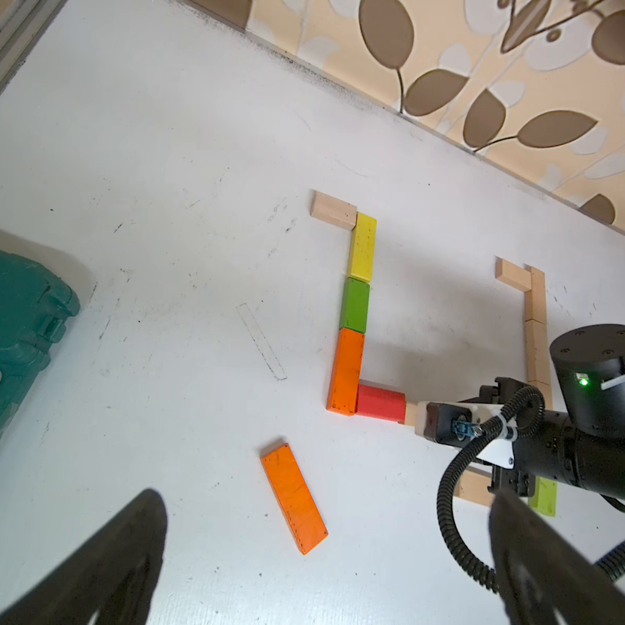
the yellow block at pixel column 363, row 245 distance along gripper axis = 0.374 m
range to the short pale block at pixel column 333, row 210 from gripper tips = 0.399 m
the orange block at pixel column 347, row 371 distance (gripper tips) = 0.292 m
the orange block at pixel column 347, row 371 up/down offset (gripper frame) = 0.141 m down
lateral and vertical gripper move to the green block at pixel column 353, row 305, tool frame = 0.031 m right, then 0.094 m down
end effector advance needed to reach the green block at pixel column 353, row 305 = 0.312 m
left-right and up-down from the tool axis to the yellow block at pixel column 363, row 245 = 0.046 m right, then 0.044 m down
